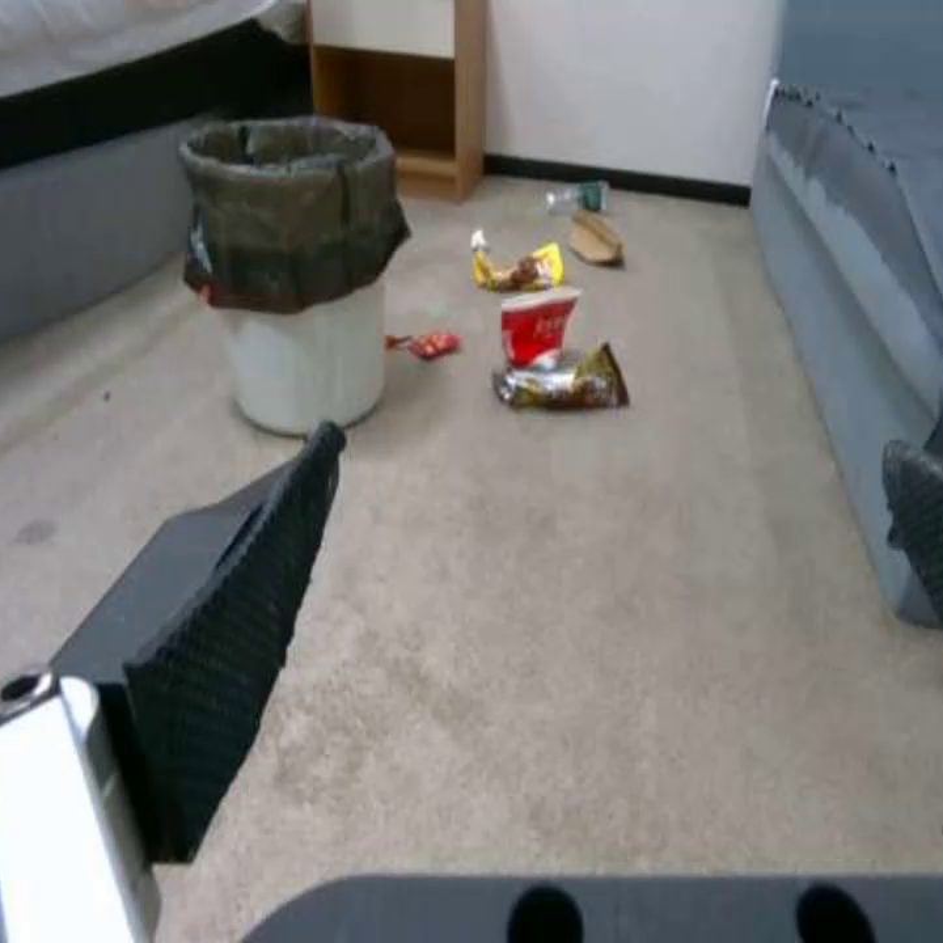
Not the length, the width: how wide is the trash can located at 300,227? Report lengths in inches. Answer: about 9.7 in
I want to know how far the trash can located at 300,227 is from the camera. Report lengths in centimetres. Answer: about 72.3 cm
